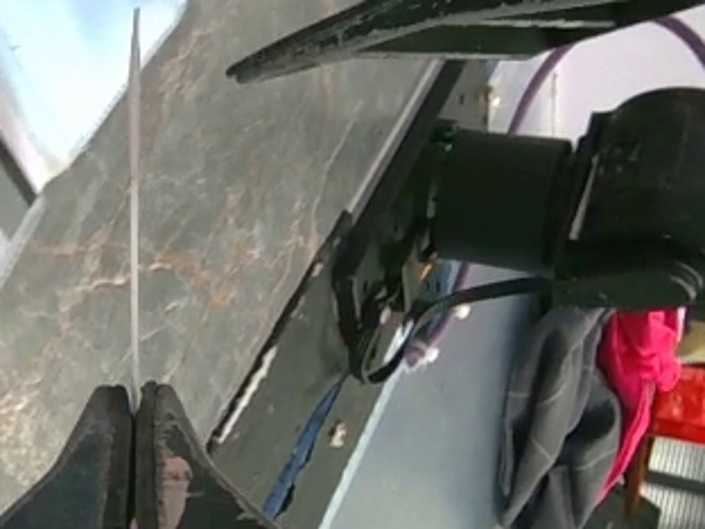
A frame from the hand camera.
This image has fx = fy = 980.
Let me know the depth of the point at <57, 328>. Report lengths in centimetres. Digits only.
23.0
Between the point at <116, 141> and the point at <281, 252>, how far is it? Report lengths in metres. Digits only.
0.123
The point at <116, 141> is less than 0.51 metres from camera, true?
Yes.
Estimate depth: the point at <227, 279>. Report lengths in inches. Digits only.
12.4
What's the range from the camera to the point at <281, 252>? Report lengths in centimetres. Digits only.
35.3
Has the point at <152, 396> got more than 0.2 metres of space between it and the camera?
No.
